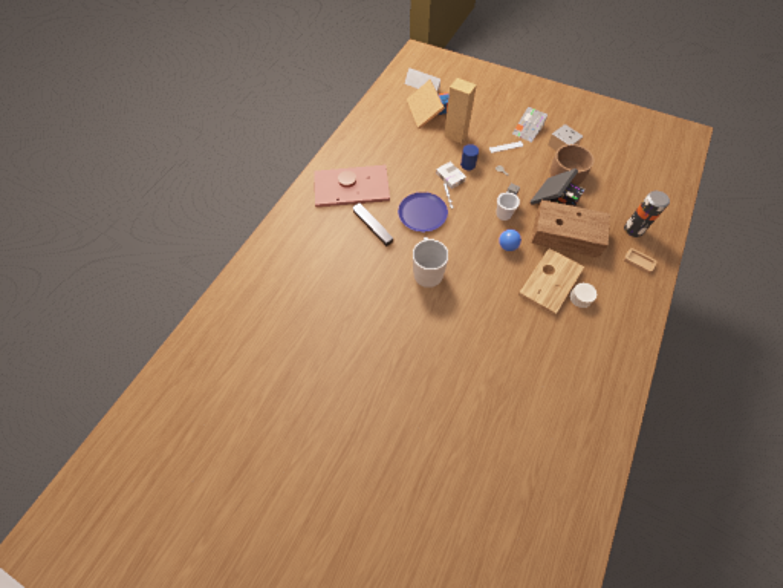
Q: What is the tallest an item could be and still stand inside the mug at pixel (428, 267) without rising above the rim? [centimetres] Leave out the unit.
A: 9.7
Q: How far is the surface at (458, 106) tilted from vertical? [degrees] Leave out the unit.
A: 1
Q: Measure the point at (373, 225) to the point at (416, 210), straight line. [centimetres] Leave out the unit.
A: 13.9
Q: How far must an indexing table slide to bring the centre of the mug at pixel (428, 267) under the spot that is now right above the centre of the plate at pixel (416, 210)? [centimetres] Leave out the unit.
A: 20.2
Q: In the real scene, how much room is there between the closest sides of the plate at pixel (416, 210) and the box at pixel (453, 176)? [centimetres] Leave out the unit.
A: 5.4
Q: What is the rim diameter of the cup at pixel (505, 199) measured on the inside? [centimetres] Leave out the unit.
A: 5.1
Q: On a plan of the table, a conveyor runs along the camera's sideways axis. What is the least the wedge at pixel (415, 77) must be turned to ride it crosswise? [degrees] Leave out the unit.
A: 57
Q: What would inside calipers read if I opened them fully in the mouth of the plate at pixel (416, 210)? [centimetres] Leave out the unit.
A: 13.9
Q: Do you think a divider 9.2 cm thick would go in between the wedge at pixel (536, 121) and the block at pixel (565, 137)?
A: No.
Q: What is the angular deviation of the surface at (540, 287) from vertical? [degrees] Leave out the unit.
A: 90
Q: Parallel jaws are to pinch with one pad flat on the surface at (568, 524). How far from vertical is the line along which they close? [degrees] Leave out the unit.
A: 0
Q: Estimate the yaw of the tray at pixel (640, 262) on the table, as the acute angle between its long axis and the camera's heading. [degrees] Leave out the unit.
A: 51
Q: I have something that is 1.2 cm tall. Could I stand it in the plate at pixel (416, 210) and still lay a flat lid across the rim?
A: No.
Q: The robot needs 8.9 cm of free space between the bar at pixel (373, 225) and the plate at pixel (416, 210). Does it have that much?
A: No.
